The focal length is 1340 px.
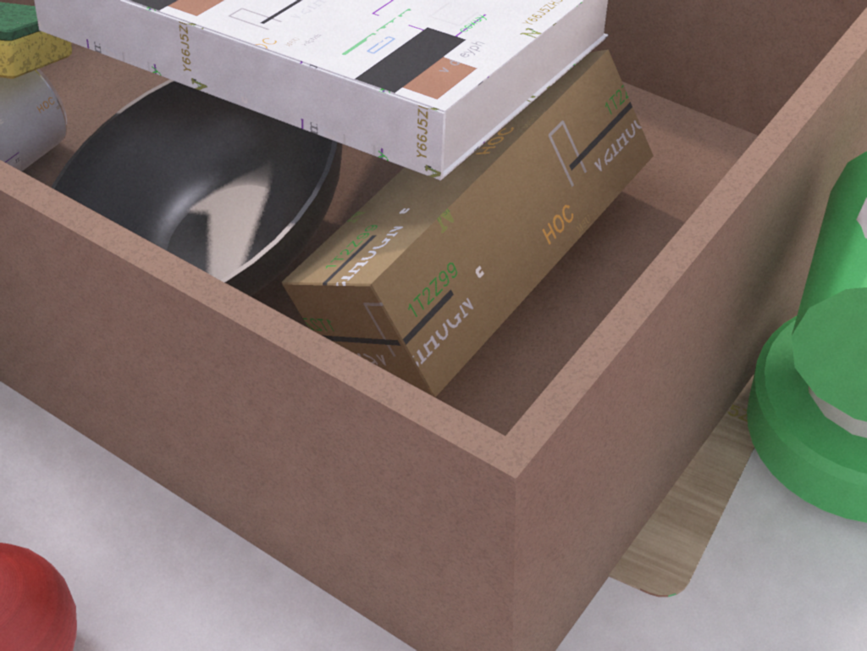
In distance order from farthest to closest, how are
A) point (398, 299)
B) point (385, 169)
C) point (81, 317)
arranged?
1. point (385, 169)
2. point (398, 299)
3. point (81, 317)

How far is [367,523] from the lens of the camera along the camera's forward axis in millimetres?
532

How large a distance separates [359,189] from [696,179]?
19.6 centimetres

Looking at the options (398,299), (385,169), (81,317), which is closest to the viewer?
(81,317)

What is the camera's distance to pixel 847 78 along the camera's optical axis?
0.577m

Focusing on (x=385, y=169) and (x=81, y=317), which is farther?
(x=385, y=169)

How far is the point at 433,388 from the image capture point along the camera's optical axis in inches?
24.89

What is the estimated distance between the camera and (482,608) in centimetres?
51.8

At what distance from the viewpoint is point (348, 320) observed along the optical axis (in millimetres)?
635

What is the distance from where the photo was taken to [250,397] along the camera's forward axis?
52.3 cm

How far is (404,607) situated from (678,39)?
39.7cm

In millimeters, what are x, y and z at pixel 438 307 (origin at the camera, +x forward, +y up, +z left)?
(632, 9, -2)

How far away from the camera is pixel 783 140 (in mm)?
545

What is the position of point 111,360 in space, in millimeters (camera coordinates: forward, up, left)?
(586, -15, 141)

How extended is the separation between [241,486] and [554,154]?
9.28 inches

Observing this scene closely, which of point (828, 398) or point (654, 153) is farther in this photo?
point (654, 153)

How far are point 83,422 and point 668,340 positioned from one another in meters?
0.301

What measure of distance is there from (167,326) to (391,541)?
0.122 m

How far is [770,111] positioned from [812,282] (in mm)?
249

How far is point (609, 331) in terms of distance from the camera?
1.573 feet

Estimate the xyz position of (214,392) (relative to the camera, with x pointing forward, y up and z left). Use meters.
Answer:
(0.540, -0.027, 0.088)

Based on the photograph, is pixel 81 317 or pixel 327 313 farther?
pixel 327 313

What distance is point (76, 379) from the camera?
24.67 inches
